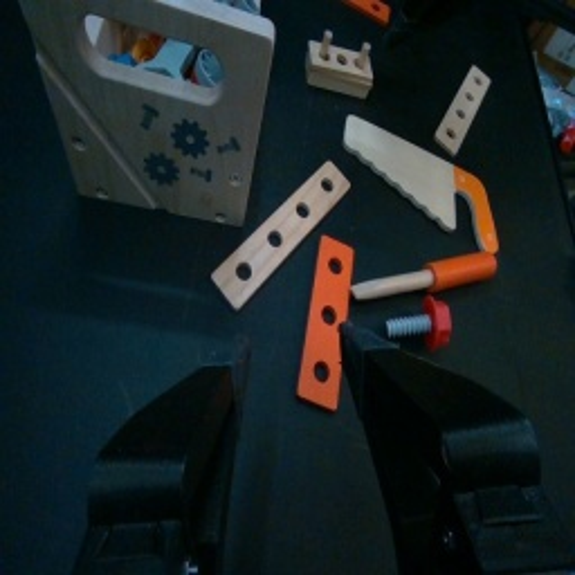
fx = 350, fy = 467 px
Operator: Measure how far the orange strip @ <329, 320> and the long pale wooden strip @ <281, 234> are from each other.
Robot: The 3D distance between the orange strip @ <329, 320> and the long pale wooden strip @ <281, 234> comes to 6.0 centimeters.
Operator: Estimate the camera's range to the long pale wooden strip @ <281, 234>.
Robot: The camera is separated from the long pale wooden strip @ <281, 234> by 26.6 centimeters.
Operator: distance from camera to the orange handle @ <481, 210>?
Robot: The camera is separated from the orange handle @ <481, 210> by 32.8 centimeters.
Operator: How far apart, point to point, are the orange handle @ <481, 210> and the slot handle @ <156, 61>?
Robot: The 3D distance between the orange handle @ <481, 210> and the slot handle @ <156, 61> comes to 29.2 centimeters.
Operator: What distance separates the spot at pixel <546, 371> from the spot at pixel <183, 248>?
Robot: The spot at pixel <546, 371> and the spot at pixel <183, 248> sit about 30.1 centimeters from each other.
